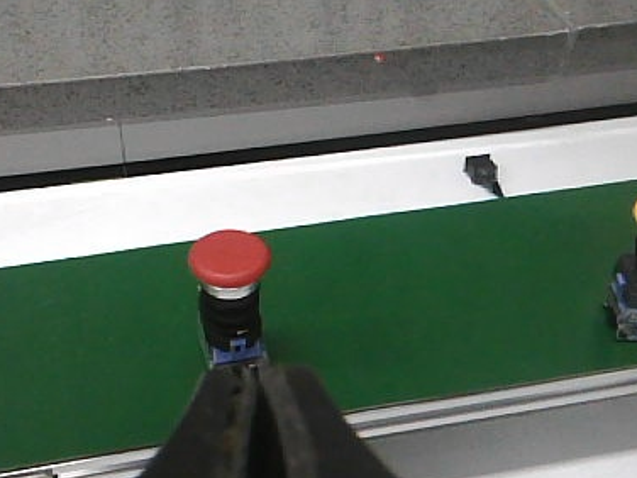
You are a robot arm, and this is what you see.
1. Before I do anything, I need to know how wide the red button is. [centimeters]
3.8
